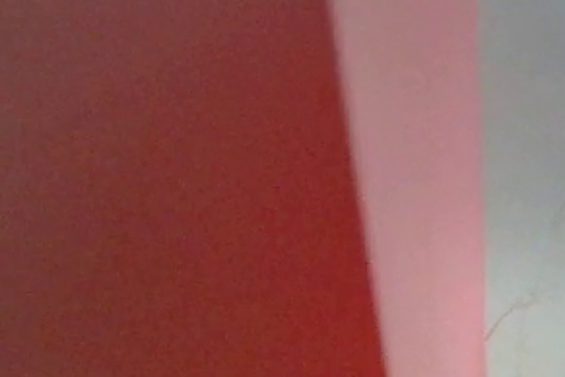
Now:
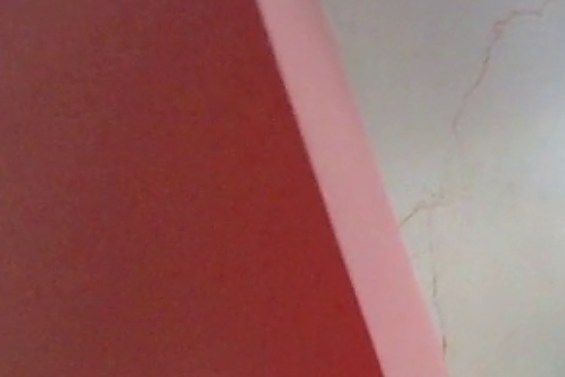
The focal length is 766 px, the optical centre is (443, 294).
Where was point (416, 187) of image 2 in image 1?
[515, 284]
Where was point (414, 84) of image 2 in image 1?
[529, 180]
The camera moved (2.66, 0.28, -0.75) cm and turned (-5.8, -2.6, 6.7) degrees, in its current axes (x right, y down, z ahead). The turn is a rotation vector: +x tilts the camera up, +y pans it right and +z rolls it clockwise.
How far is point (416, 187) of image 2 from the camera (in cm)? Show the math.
Same point in image 1: (515, 284)
Lens distortion: small
Corrected for the turn = (515, 284) rotated by (5.8, 2.6, -6.7) degrees = (545, 195)
Shift in x = 545 - 416 = 129 px
Pixels from centre = 545 - 443 = 102 px
Depth = (focal length * move right - pixels from centre * move ahead) / shift = (766 * 2.66 - 102 * (-0.75)) / 129 = (2037.56 - (-76.5)) / 129 = 2114.06 / 129 = 16.4 cm
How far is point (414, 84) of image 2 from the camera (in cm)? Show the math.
Same point in image 1: (529, 180)
Lens distortion: small
Corrected for the turn = (529, 180) rotated by (5.8, 2.6, -6.7) degrees = (548, 87)
Shift in x = 548 - 414 = 134 px
Pixels from centre = 548 - 443 = 105 px
Depth = (focal length * move right - pixels from centre * move ahead) / shift = (766 * 2.66 - 105 * (-0.75)) / 134 = (2037.56 - (-78.75)) / 134 = 2116.31 / 134 = 15.8 cm
